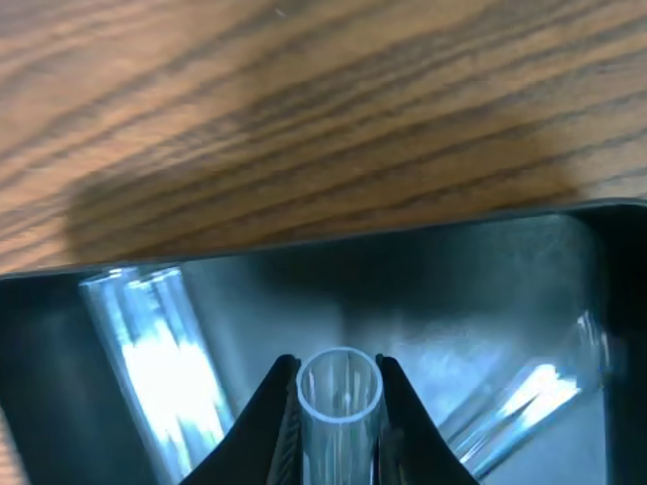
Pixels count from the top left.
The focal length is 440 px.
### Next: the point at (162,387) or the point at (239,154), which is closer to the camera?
The point at (239,154)

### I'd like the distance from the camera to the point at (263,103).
Roughly 13.8 centimetres

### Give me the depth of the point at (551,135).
Roughly 12.0 centimetres

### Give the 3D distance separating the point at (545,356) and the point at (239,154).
Roughly 11.5 centimetres

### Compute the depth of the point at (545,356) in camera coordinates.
Roughly 13.2 centimetres

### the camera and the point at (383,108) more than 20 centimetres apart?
No

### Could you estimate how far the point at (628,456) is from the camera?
Roughly 12.4 centimetres

